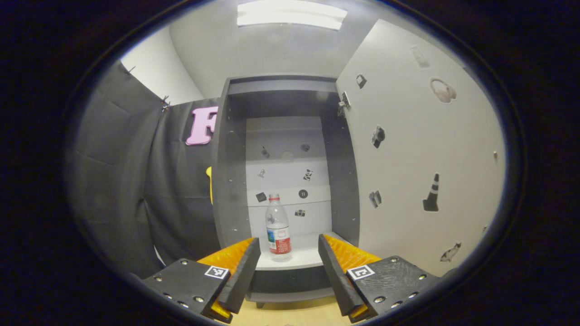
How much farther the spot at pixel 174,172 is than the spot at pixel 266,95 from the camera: 24cm.
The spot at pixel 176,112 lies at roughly 82cm from the camera.
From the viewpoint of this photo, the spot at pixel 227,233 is 31cm away.
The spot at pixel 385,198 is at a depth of 24cm.
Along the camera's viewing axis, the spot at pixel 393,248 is 18cm out.
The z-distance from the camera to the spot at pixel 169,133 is 75cm.
